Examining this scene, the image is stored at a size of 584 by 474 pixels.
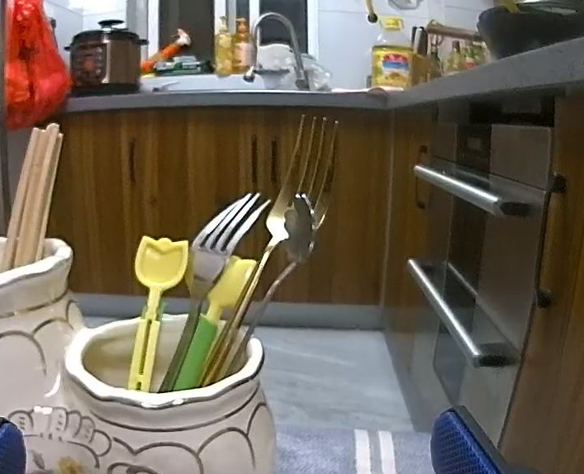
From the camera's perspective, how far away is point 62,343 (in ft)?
0.623

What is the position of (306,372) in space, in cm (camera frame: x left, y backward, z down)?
(-4.7, -143.4, 38.8)

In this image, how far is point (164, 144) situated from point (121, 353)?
57.22 inches

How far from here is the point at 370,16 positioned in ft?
6.550

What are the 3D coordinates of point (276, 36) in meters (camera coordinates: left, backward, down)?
(0.050, -2.053, -0.854)

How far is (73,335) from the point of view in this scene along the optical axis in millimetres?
198

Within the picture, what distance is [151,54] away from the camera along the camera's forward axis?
2.174 metres

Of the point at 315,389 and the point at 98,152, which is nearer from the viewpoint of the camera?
the point at 315,389

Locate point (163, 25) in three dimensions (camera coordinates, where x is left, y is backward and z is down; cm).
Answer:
(56.3, -215.0, -98.7)

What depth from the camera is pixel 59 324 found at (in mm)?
192

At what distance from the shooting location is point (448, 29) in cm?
124.8

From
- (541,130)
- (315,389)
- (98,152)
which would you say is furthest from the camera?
(98,152)

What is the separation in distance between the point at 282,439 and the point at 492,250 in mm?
550

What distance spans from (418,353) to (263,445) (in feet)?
3.454

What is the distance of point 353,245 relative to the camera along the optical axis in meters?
1.659

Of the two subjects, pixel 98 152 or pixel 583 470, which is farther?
pixel 98 152

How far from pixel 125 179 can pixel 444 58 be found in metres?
1.245

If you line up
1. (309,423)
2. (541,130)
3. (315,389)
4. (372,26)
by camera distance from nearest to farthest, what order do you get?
(541,130), (309,423), (315,389), (372,26)

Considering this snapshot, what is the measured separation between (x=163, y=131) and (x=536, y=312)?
131.2 cm

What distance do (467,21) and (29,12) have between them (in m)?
1.542

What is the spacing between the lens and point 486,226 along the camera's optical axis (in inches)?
29.69

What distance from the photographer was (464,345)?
0.696 metres

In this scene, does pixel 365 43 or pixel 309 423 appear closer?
pixel 309 423
